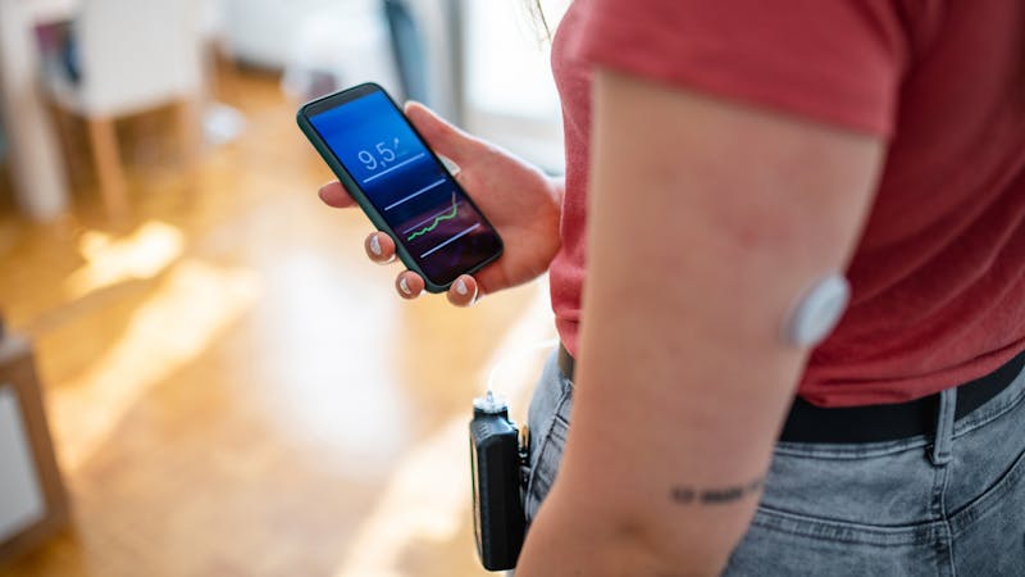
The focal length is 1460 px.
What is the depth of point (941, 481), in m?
0.77
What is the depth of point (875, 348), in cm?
73.4
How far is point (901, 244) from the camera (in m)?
0.70
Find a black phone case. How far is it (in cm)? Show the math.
Pixel: (365, 200)
Edge pixels: (311, 100), (463, 272)
Apparent size = sqrt((463 - 311)^2 + (272 - 100)^2) = 230 px
Actual size: about 15.4 cm
Depth = focal length * actual size / apparent size = 1460 * 15.4 / 230 = 97.8 cm
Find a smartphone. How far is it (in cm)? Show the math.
Pixel: (401, 183)
Edge pixels: (324, 96), (475, 271)
Apparent size = sqrt((475 - 324)^2 + (271 - 96)^2) = 231 px
Actual size: about 15.9 cm
Depth = focal length * actual size / apparent size = 1460 * 15.9 / 231 = 100.5 cm
